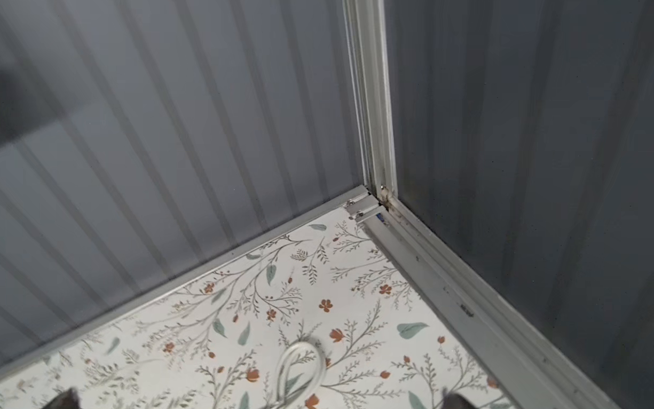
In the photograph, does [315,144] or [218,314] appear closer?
[218,314]

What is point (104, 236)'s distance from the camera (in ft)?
1.490

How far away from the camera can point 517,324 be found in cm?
44.9

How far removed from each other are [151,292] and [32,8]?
0.383 metres

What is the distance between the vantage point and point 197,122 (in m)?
0.435

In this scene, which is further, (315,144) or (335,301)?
(315,144)

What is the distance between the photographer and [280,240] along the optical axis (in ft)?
1.777

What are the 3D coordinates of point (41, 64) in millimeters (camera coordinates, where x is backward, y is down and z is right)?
(-323, -136, -294)

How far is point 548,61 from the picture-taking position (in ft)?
0.971

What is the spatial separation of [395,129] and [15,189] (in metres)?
0.498

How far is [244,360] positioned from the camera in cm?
41.7

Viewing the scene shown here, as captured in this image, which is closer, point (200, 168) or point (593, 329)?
point (593, 329)

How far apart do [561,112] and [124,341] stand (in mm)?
535

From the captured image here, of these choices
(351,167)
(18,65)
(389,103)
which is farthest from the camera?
(351,167)

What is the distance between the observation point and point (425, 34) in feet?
1.301

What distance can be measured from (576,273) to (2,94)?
0.571m

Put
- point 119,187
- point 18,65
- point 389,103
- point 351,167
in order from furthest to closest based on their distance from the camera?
1. point 351,167
2. point 389,103
3. point 119,187
4. point 18,65

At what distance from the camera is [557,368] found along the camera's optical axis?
1.341ft

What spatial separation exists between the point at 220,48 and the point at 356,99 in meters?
0.209

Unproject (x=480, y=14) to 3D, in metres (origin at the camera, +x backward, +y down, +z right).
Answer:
(-0.328, -0.147, 0.122)

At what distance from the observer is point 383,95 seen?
515mm

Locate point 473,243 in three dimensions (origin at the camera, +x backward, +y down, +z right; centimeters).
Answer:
(-48.1, 4.5, 17.2)

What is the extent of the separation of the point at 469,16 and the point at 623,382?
1.069 feet
